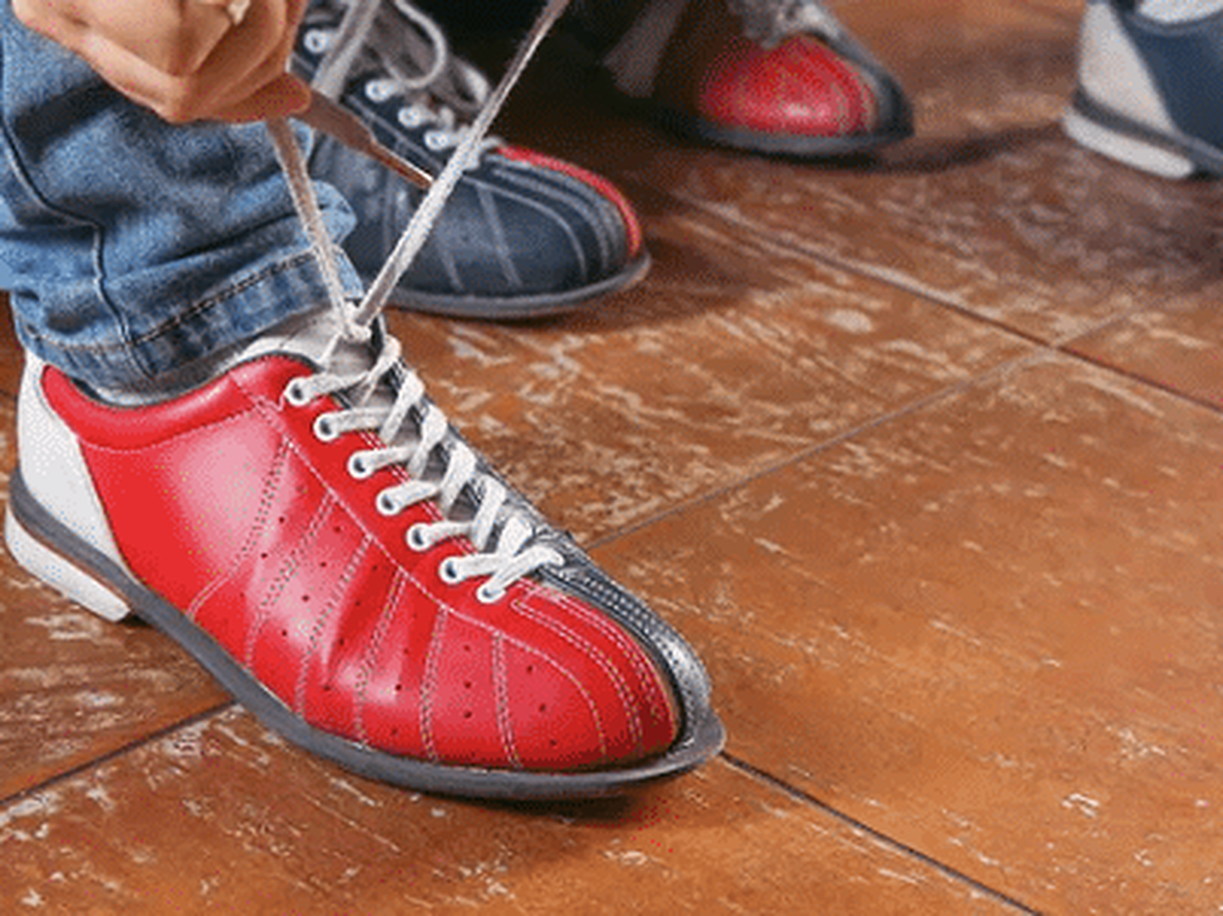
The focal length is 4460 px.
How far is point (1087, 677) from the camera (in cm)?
168.7
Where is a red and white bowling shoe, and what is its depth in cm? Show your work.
Location: (357, 573)
Opposite edges: (22, 409), (716, 750)
Apparent size = √((716 - 22)² + (750 - 409)²) = 773 px
Actual size ≈ 28.1 cm
Depth = focal length × actual size / apparent size = 4460 × 28.1 / 773 = 162.1 cm
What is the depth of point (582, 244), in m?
1.935
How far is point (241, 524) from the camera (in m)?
1.632
